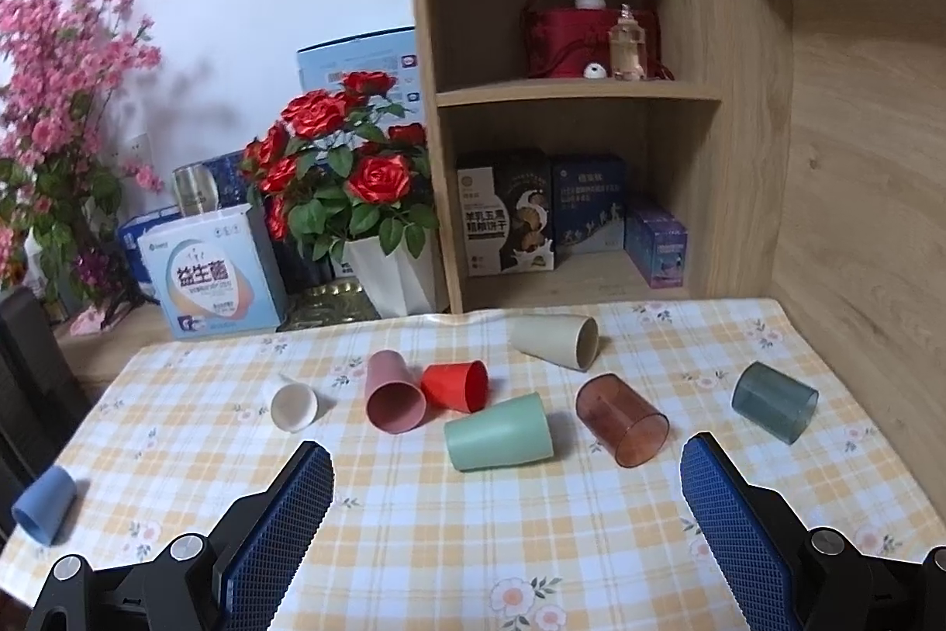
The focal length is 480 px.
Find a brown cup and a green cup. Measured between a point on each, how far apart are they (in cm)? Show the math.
Brown cup: at (628, 427), depth: about 44.9 cm
Green cup: at (508, 434), depth: about 46.8 cm
Difference across the image: about 11.7 cm
Depth difference = 46.8 - 44.9 = 1.9 cm
Total distance = sqrt(difference across the image^2 + depth difference^2) = sqrt(11.7^2 + 1.9^2) = 11.9 cm
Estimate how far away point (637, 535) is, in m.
0.406
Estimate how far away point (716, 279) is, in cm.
73.7
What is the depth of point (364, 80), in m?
0.593
